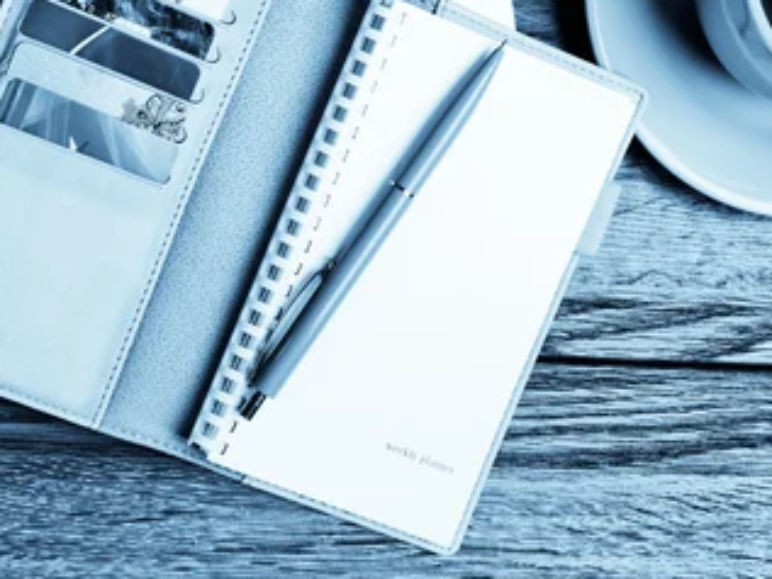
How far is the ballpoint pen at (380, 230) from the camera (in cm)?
51.6
